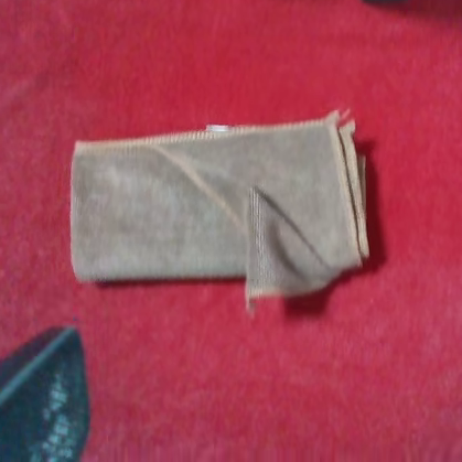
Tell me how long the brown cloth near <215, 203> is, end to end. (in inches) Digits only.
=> 6.9
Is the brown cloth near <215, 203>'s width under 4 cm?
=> No.
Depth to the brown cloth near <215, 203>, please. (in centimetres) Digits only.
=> 39.6
